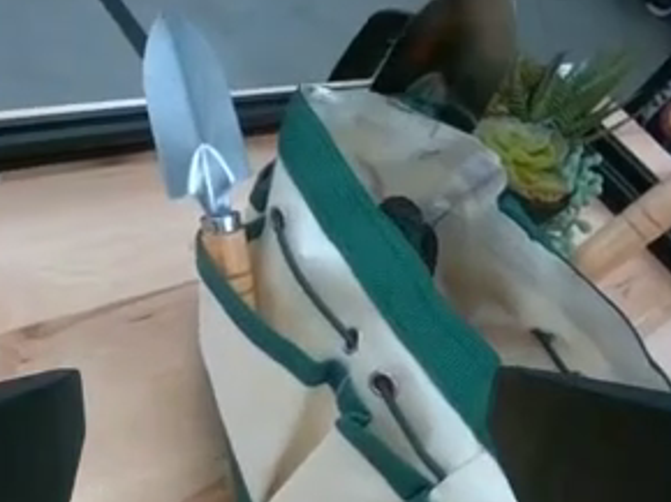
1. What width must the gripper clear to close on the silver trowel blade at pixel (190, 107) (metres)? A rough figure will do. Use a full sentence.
To grasp the silver trowel blade at pixel (190, 107), the gripper must open about 0.03 metres.
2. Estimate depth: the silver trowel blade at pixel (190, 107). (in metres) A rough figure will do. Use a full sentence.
Looking through the camera, the silver trowel blade at pixel (190, 107) is about 0.28 metres away.
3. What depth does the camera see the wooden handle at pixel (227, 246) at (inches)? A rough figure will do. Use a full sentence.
From the viewpoint of this photo, the wooden handle at pixel (227, 246) is 11 inches away.
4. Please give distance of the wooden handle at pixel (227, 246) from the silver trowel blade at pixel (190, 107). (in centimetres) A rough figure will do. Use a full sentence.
The segment joining the wooden handle at pixel (227, 246) and the silver trowel blade at pixel (190, 107) has a length of 5 centimetres.
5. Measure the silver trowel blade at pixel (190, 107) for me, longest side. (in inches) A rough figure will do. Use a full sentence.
A ruler laid along the silver trowel blade at pixel (190, 107) would read about 3 inches.
